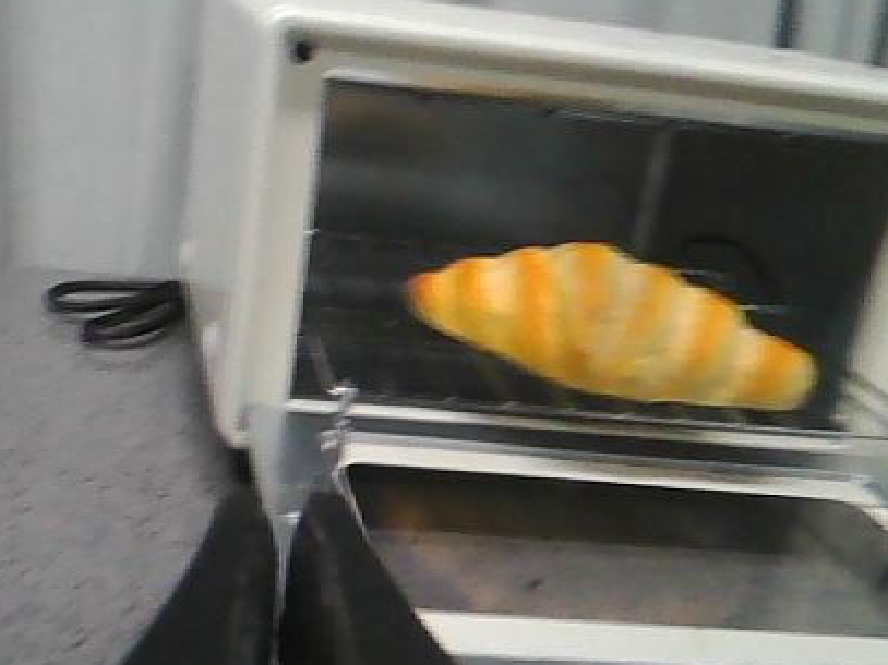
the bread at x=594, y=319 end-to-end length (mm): 147
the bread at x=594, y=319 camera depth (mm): 407
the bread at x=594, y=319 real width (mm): 56
